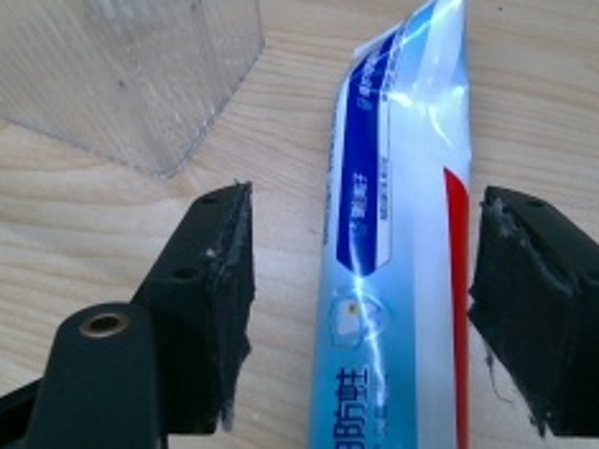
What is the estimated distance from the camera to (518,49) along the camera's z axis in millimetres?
221

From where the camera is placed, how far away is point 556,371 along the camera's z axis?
0.246 ft

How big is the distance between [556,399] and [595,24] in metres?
0.20

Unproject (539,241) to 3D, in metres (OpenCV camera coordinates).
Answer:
(0.036, 0.002, 0.082)

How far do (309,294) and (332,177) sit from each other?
1.59 inches

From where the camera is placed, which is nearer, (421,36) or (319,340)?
(319,340)

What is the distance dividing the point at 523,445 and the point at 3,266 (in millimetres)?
177

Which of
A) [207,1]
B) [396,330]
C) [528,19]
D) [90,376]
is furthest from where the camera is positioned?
[528,19]

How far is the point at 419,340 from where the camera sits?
0.13 m

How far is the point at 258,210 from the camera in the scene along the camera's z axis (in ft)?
0.64

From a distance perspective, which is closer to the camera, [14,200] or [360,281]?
[360,281]

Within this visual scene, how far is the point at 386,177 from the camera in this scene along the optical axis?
6.21 inches

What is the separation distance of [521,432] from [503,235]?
0.09m

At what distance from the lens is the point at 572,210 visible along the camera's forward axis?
0.602 ft

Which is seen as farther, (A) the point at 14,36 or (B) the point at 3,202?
(B) the point at 3,202

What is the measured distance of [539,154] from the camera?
0.20 metres

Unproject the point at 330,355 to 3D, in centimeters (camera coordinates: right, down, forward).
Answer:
(0.8, 3.2, 13.6)

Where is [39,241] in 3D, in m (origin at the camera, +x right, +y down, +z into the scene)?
(-0.092, 0.006, 0.199)

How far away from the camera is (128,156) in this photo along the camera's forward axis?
0.20 metres

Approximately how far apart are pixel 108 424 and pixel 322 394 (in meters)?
0.08

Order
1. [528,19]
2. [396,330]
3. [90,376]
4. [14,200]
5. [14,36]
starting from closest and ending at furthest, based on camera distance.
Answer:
[90,376] < [396,330] < [14,36] < [14,200] < [528,19]

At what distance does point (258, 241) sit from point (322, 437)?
78 mm

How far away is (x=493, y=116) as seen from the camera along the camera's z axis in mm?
206
